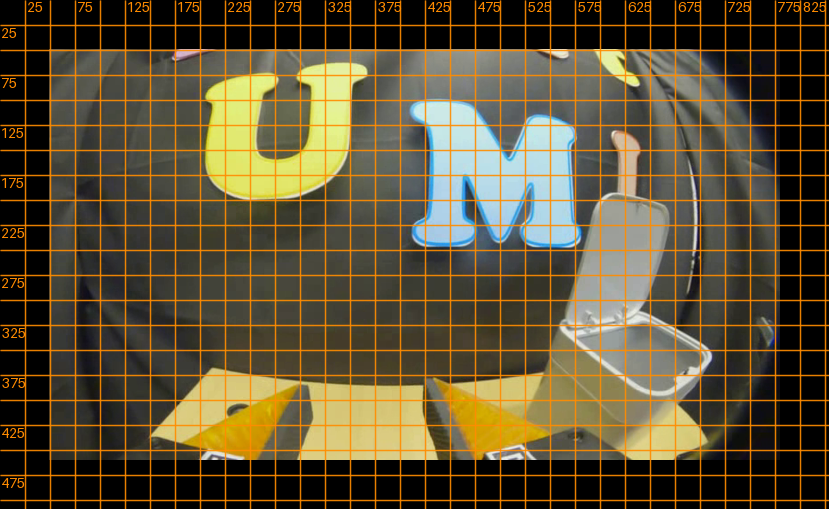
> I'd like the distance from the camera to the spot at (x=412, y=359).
590 mm
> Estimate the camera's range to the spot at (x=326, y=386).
597 mm
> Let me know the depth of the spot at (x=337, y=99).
453 mm
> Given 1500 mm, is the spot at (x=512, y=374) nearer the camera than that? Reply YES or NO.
YES
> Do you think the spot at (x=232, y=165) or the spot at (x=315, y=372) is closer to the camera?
The spot at (x=232, y=165)
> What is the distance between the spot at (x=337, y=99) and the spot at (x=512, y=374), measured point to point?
822 mm
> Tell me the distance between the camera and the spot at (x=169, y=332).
460 mm
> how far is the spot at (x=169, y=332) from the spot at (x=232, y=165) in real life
476 mm
